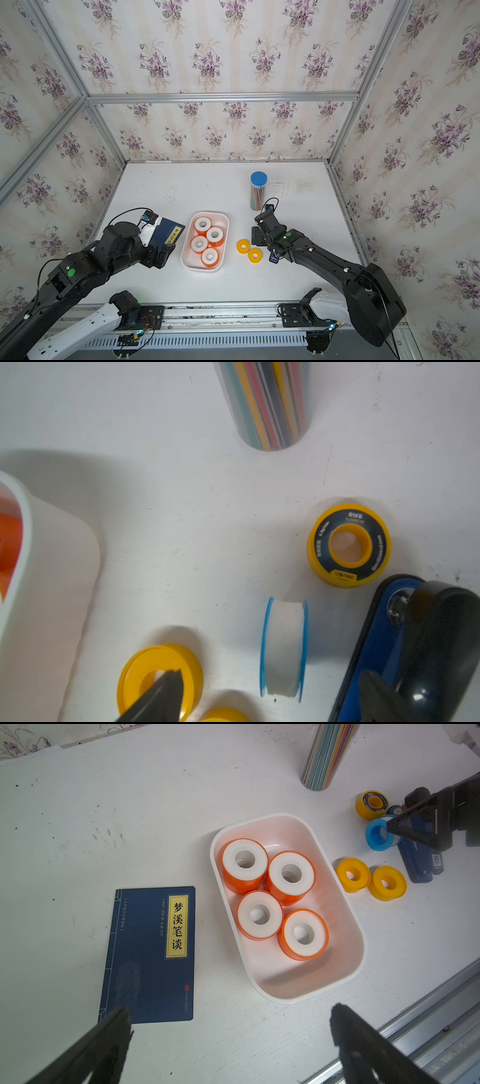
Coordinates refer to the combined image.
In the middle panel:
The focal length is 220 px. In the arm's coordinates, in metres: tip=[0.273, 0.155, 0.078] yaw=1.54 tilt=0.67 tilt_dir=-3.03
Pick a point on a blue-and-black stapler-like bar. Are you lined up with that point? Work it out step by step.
Blue-and-black stapler-like bar: at (352, 703)
Where the gripper would land if it went straight down: (271, 669)
Error right in the image ≈ 0.048 m
Error up in the image ≈ -0.029 m
Image right, in the arm's axes = (cos(yaw), sin(yaw)) = (cos(1.54), sin(1.54)) = (0.031, 1.000)
Image up, in the arm's axes = (-sin(yaw), cos(yaw)) = (-1.000, 0.031)
Move = error right · image right + error up · image up = 0.048 · (0.031, 1.000) + (-0.029) · (-1.000, 0.031) = (0.030, 0.047) m
New position = tip + move = (0.273, 0.155) + (0.030, 0.047) = (0.303, 0.202) m
Distance to move = √(0.030² + 0.047²) = 0.056 m
Lined up (within 0.02 m)? 0.056 ≥ 0.02, so no
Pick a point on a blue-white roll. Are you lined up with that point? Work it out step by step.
Blue-white roll: at (284, 648)
Where the gripper would land if it went straight down: (271, 669)
Error right in the image ≈ 0.007 m
Error up in the image ≈ 0.009 m
Image right, in the arm's axes = (cos(yaw), sin(yaw)) = (cos(1.54), sin(1.54)) = (0.031, 1.000)
Image up, in the arm's axes = (-sin(yaw), cos(yaw)) = (-1.000, 0.031)
Move = error right · image right + error up · image up = 0.007 · (0.031, 1.000) + 0.009 · (-1.000, 0.031) = (-0.009, 0.007) m
New position = tip + move = (0.273, 0.155) + (-0.009, 0.007) = (0.264, 0.162) m
Distance to move = √((-0.009)² + 0.007²) = 0.011 m
Lined up (within 0.02 m)? 0.011 < 0.02, so yes
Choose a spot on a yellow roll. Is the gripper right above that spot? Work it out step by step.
Yellow roll: at (137, 678)
Where the gripper would land if it went straight down: (271, 669)
Error right in the image ≈ -0.097 m
Error up in the image ≈ -0.018 m
Image right, in the arm's axes = (cos(yaw), sin(yaw)) = (cos(1.54), sin(1.54)) = (0.031, 1.000)
Image up, in the arm's axes = (-sin(yaw), cos(yaw)) = (-1.000, 0.031)
Move = error right · image right + error up · image up = -0.097 · (0.031, 1.000) + (-0.018) · (-1.000, 0.031) = (0.015, -0.098) m
New position = tip + move = (0.273, 0.155) + (0.015, -0.098) = (0.288, 0.057) m
Distance to move = √(0.015² + (-0.098)²) = 0.099 m
Lined up (within 0.02 m)? 0.099 ≥ 0.02, so no
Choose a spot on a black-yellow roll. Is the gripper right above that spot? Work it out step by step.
Black-yellow roll: at (348, 545)
Where the gripper would land if it went straight down: (271, 669)
Error right in the image ≈ 0.054 m
Error up in the image ≈ 0.071 m
Image right, in the arm's axes = (cos(yaw), sin(yaw)) = (cos(1.54), sin(1.54)) = (0.031, 1.000)
Image up, in the arm's axes = (-sin(yaw), cos(yaw)) = (-1.000, 0.031)
Move = error right · image right + error up · image up = 0.054 · (0.031, 1.000) + 0.071 · (-1.000, 0.031) = (-0.069, 0.056) m
New position = tip + move = (0.273, 0.155) + (-0.069, 0.056) = (0.204, 0.211) m
Distance to move = √((-0.069)² + 0.056²) = 0.089 m
Lined up (within 0.02 m)? 0.089 ≥ 0.02, so no
